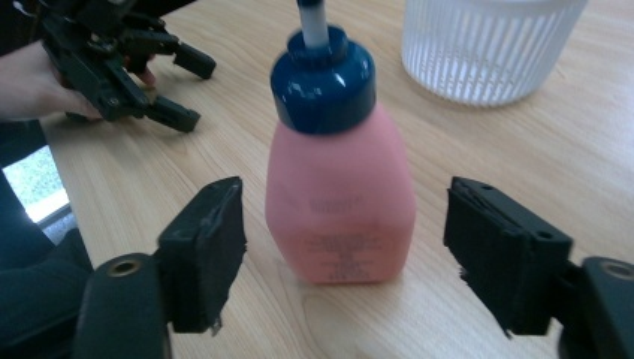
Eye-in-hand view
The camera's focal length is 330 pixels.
> Range to the white slotted plastic basket @ (483, 45)?
(1) 43.1 centimetres
(2) 21.9 centimetres
2
> Can you estimate how wide the blue cap @ (322, 78) actually is?
(1) 2.4 centimetres
(2) 1.6 centimetres
(3) 5.4 centimetres
(4) 3.6 centimetres
4
> Which object has the greater depth, the blue cap @ (322, 78) or the pink pump bottle @ (340, 211)?
(1) the blue cap
(2) the pink pump bottle
2
